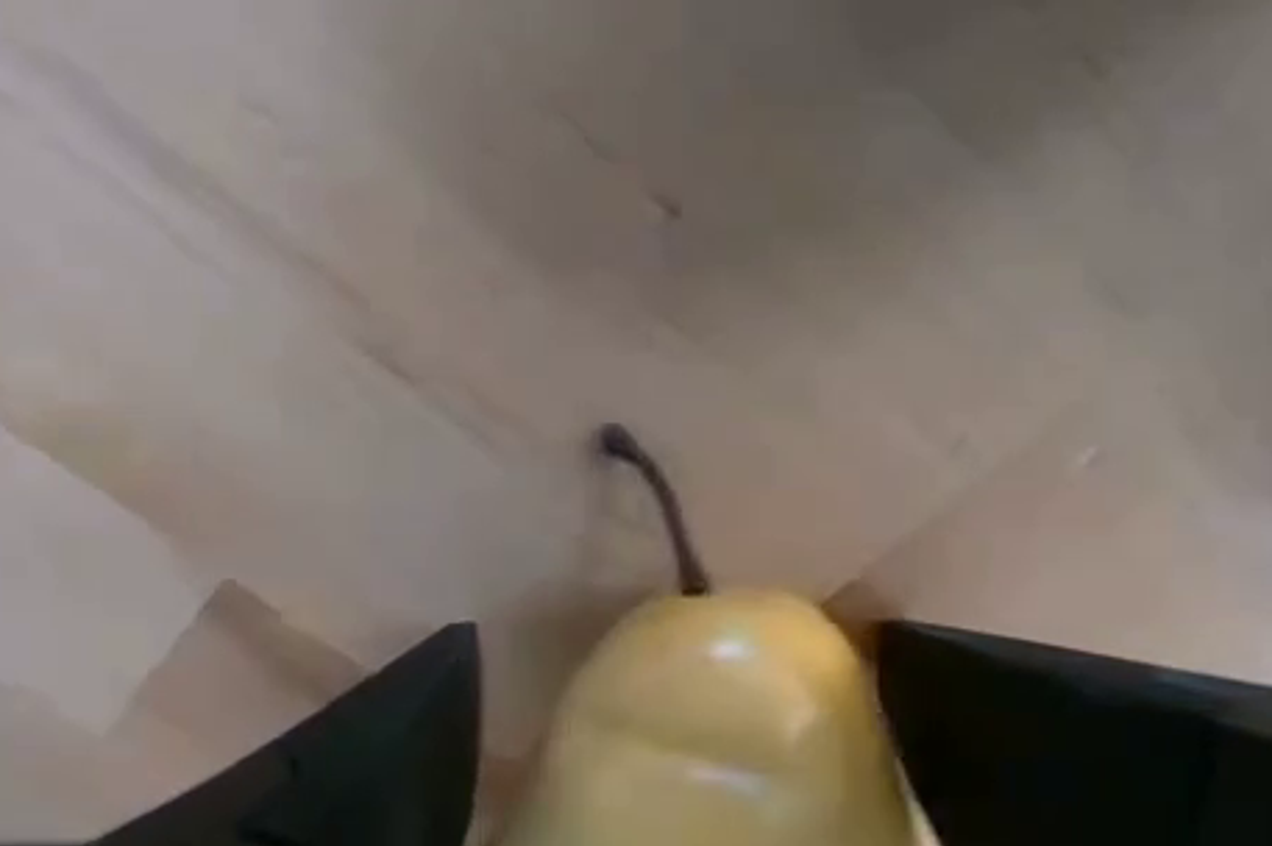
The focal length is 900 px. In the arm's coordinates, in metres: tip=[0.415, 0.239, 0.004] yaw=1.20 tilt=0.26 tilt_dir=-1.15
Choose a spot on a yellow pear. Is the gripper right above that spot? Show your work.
Yellow pear: pixel (719, 808)
Going straight down, the gripper lands at: (698, 657)
Error right in the picture ≈ 0.004 m
Error up in the picture ≈ 0.001 m
Picture right, in the arm's axes = (cos(yaw), sin(yaw)) = (cos(1.20), sin(1.20)) = (0.362, 0.932)
Picture up, in the arm's axes = (-sin(yaw), cos(yaw)) = (-0.932, 0.362)
Move = error right × picture right + error up × picture up = 0.004 × (0.362, 0.932) + 0.001 × (-0.932, 0.362) = (0.001, 0.004) m
Target = tip + move = (0.415, 0.239) + (0.001, 0.004) = (0.416, 0.243) m
Length of the move = √(0.001² + 0.004²) = 0.004 m
Lined up (within 0.02 m)? 0.004 < 0.02, so yes
